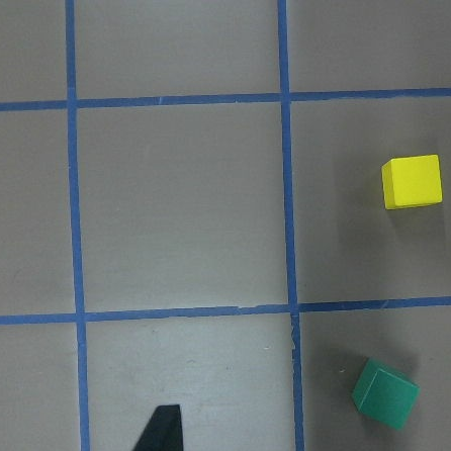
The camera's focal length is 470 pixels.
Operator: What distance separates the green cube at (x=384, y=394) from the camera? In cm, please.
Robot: It's roughly 48.0 centimetres from the lens.
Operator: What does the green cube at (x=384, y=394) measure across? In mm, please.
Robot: My estimate is 59 millimetres.
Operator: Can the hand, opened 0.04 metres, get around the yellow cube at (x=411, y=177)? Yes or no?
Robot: no
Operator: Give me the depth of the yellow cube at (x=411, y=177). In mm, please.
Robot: Looks like 482 millimetres.
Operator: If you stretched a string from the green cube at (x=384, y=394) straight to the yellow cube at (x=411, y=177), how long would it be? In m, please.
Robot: Roughly 0.224 metres.
